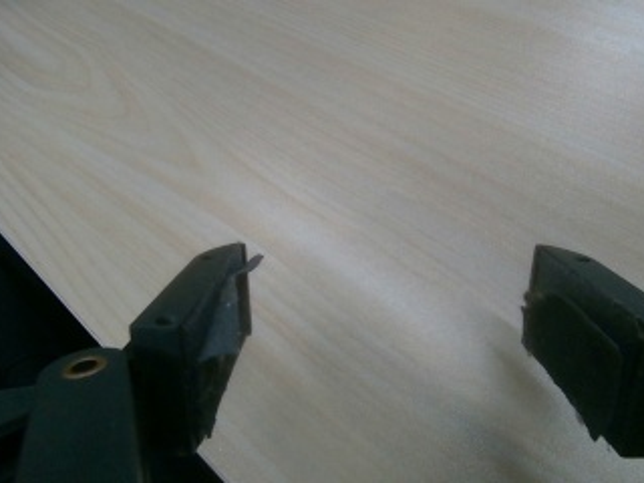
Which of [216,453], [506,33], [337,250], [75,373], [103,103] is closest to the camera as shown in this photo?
[75,373]

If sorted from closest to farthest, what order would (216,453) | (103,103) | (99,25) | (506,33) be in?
(216,453)
(506,33)
(103,103)
(99,25)

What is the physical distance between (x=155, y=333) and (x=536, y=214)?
115 mm

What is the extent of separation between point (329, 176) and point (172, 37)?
0.377 feet

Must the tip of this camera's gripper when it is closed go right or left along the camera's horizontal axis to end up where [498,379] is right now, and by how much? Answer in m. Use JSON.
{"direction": "right", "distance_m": 0.031}

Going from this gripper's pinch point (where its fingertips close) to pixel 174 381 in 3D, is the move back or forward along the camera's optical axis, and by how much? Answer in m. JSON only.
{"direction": "back", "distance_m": 0.047}

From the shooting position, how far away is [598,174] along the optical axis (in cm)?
13.5

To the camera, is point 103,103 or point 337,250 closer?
point 337,250

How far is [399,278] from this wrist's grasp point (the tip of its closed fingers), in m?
0.021

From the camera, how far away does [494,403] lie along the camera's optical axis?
110 mm

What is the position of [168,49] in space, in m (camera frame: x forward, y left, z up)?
(0.203, 0.070, 0.088)

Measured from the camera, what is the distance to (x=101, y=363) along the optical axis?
0.064 metres

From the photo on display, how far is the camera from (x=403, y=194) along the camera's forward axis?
144 mm

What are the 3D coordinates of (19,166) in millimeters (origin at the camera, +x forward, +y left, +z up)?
(183, 122, 31)

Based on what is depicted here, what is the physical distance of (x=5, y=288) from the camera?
226mm

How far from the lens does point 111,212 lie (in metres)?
0.163

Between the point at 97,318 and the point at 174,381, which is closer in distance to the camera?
the point at 174,381

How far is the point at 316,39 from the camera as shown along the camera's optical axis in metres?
0.188

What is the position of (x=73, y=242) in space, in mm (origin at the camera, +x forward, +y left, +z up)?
(160, 88, 0)

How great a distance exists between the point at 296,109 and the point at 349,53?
3.5 centimetres

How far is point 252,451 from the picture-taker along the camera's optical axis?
0.381 ft

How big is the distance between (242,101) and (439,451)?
0.471 feet

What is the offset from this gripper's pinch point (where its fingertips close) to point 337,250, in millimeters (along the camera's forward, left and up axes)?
(27, 10, 4)

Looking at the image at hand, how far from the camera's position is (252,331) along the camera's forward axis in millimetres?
132

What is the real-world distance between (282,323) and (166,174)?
3.02 inches

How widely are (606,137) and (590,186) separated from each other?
2.1 cm

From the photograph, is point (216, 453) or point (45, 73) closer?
point (216, 453)
